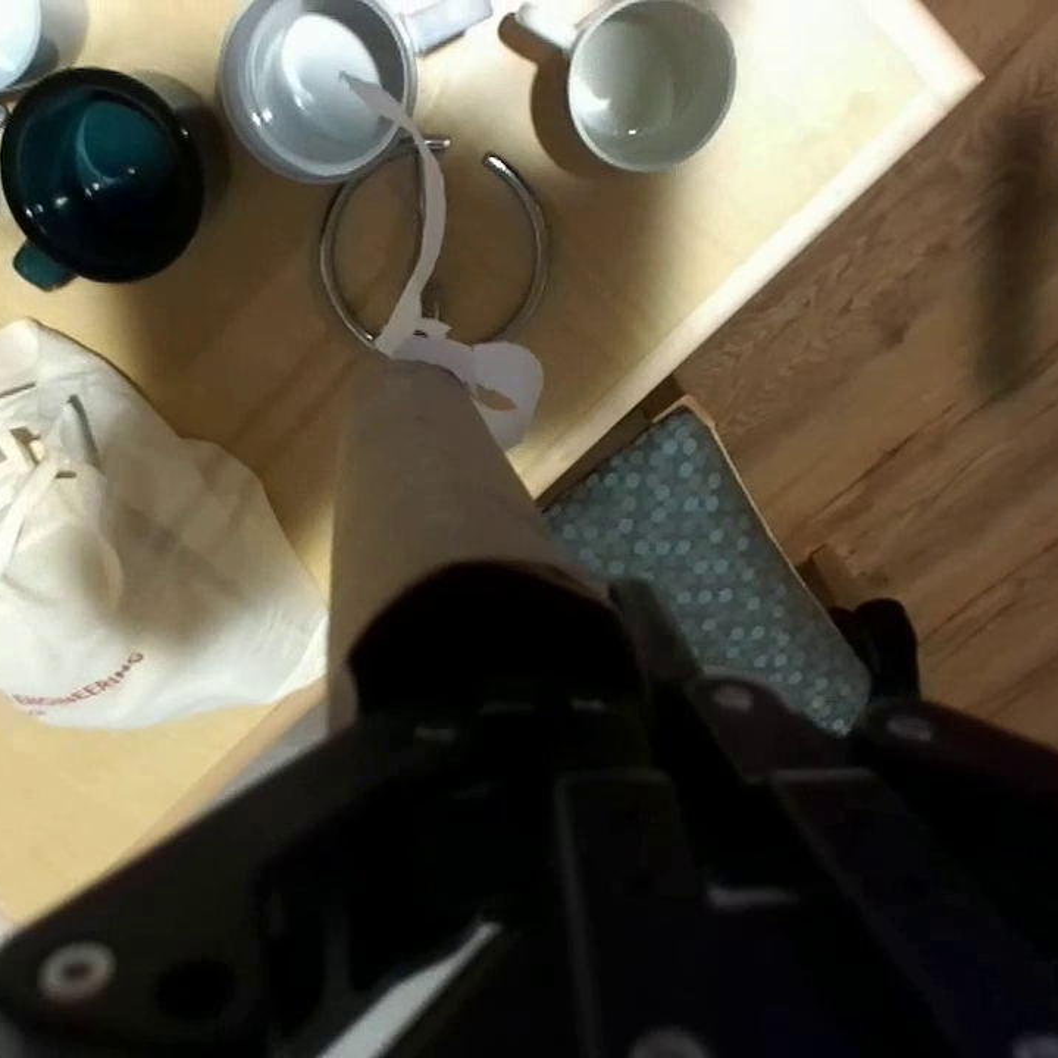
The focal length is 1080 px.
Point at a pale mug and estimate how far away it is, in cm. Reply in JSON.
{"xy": [651, 81], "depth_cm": 53.8}
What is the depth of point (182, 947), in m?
0.088
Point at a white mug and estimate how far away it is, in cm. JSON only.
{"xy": [316, 90], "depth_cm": 55.2}
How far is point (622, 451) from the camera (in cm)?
99.2
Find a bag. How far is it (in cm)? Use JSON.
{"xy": [80, 557], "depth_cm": 59.9}
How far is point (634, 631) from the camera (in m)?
0.150
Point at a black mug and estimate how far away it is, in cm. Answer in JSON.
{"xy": [108, 172], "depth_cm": 61.5}
